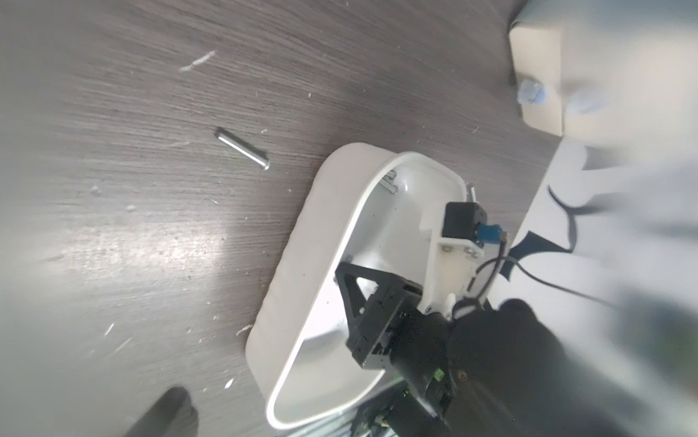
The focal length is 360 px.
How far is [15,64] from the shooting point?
0.457ft

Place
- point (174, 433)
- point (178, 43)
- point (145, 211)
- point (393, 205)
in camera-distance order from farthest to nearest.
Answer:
point (393, 205) → point (145, 211) → point (178, 43) → point (174, 433)

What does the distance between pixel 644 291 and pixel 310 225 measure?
645mm

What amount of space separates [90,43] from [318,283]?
18.3 cm

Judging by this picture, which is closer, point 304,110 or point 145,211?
point 145,211

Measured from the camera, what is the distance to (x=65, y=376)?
0.695ft

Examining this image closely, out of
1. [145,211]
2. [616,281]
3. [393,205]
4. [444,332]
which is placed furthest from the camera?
[616,281]

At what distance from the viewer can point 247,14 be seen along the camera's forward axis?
200mm

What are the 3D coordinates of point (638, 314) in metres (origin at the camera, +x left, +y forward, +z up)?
(-0.480, 0.651, -0.151)

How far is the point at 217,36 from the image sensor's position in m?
0.193

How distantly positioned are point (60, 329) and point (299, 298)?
0.152 metres

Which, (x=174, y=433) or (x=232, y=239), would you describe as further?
(x=232, y=239)

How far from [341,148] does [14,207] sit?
20.6 centimetres

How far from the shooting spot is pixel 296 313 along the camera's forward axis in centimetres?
26.2

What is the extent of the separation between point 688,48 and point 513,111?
0.188m

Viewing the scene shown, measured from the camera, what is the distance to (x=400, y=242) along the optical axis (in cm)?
37.4

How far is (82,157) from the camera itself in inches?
6.71

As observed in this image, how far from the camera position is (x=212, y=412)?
32.3cm

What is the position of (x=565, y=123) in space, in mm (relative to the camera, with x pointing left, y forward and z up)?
(-259, 460, 109)

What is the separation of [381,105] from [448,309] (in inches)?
6.44

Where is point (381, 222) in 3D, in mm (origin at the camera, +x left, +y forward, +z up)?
(-32, 370, -4)

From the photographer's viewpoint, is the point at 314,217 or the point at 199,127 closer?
the point at 199,127

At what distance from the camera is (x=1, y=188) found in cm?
15.3
